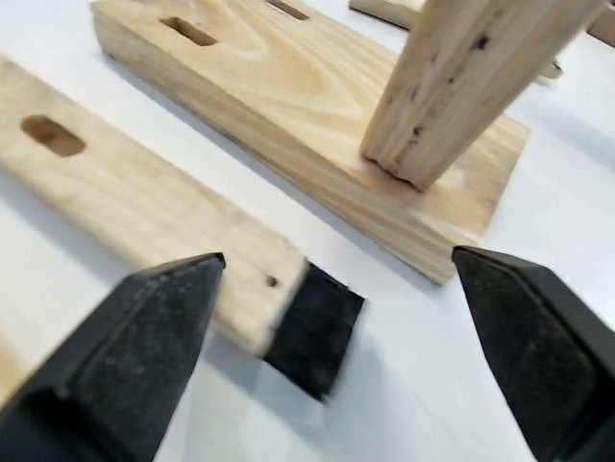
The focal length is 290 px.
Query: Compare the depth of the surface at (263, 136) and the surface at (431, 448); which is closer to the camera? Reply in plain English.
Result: Looking at the surface at (263, 136) and the surface at (431, 448), what sits nearer the lens is the surface at (431, 448).
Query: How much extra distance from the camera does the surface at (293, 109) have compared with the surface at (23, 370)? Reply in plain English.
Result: Seen from the camera, the surface at (293, 109) lies further off than the surface at (23, 370) by about 5.7 cm.
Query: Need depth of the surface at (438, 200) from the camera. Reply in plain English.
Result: From the viewpoint of this photo, the surface at (438, 200) is 13.6 cm away.
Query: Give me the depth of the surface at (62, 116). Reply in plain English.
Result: The scene depth at the surface at (62, 116) is 11.9 cm.
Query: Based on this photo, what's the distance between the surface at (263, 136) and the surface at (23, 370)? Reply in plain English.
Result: The direct distance between the surface at (263, 136) and the surface at (23, 370) works out to 12.9 cm.
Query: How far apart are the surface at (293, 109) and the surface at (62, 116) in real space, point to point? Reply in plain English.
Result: A string stretched from the surface at (293, 109) to the surface at (62, 116) would measure 9.8 cm.
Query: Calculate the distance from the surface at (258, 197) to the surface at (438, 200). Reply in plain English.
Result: A straight line from the surface at (258, 197) to the surface at (438, 200) would be 8.7 cm long.
